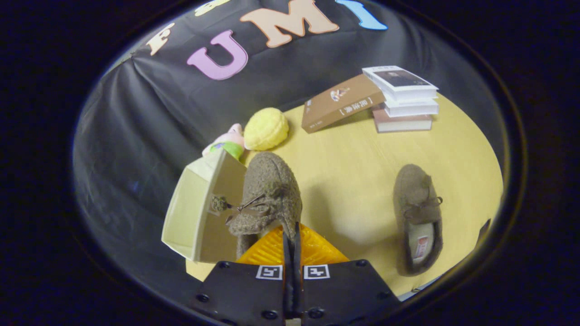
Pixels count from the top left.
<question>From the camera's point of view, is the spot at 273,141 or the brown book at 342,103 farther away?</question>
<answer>The spot at 273,141.</answer>
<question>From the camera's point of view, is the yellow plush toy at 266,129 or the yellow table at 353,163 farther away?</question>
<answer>The yellow plush toy.</answer>
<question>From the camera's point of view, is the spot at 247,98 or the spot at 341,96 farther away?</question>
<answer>The spot at 247,98.</answer>
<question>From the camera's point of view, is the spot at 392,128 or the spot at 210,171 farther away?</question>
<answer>The spot at 210,171.</answer>
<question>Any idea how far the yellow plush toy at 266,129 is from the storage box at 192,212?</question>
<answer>36.3 cm.</answer>
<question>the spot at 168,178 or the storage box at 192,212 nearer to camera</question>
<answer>The storage box at 192,212.</answer>
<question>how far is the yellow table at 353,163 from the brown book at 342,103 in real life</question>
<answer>19.9 cm.</answer>
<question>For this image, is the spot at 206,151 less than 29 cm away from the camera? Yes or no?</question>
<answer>No.</answer>
